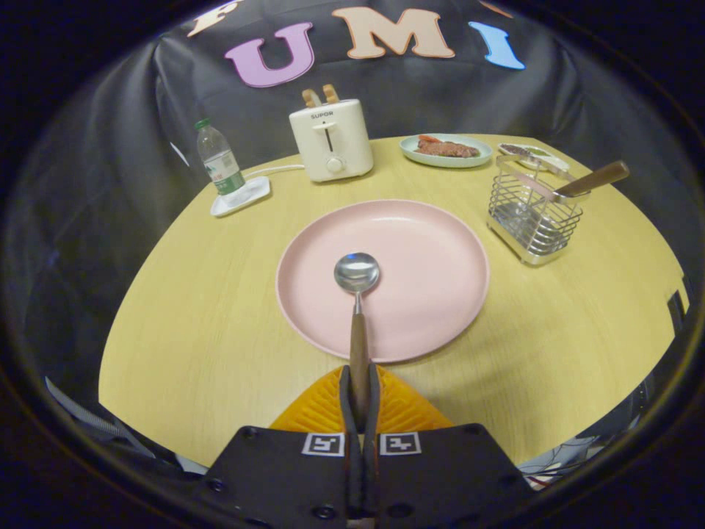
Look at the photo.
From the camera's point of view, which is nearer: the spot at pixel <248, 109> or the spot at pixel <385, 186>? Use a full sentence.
In the comparison between the spot at pixel <248, 109> and the spot at pixel <385, 186>, the closer to the camera is the spot at pixel <385, 186>.
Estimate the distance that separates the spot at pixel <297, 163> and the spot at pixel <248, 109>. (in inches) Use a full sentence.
The vector from the spot at pixel <297, 163> to the spot at pixel <248, 109> has a length of 14.1 inches.
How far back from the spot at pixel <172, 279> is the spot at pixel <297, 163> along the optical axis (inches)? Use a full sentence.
How much farther the spot at pixel <297, 163> is than the spot at pixel <172, 279> from the camera: 9.7 inches.
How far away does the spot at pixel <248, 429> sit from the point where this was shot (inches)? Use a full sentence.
The z-distance from the camera to the spot at pixel <248, 429> is 2.4 inches.
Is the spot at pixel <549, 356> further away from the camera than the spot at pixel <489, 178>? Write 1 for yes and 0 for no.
0
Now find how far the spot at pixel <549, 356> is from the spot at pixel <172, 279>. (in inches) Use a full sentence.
The estimated distance from the spot at pixel <549, 356> to the spot at pixel <172, 279> is 20.5 inches.
